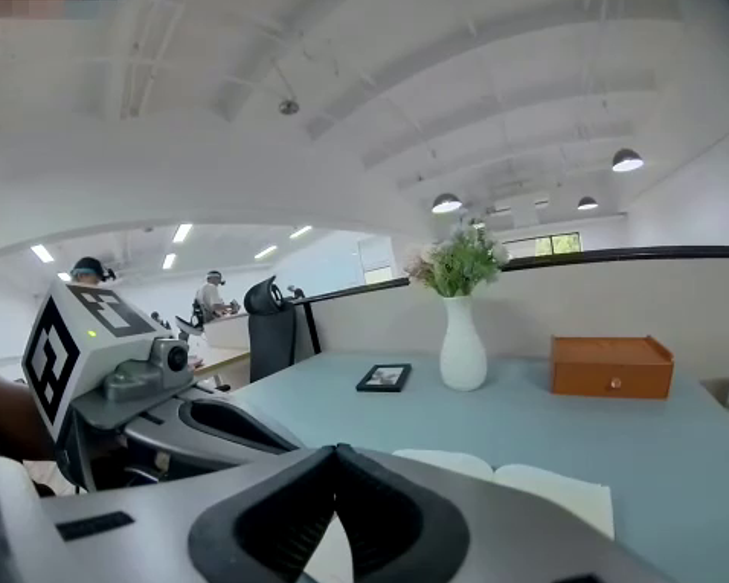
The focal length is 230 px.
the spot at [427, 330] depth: 73.3 centimetres
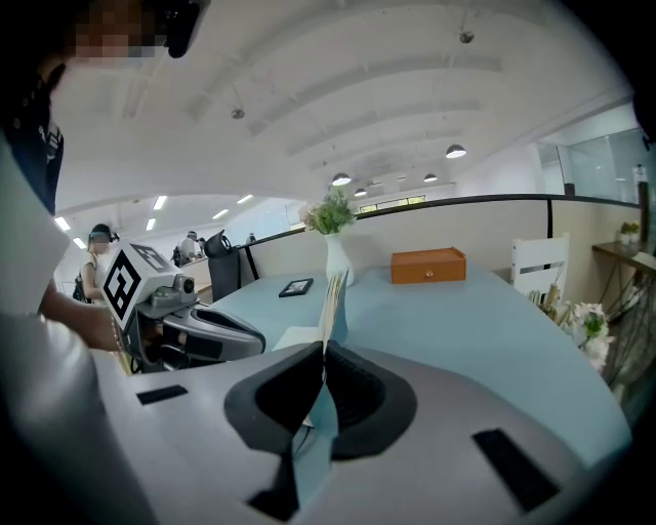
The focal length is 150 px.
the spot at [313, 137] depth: 335.5 centimetres
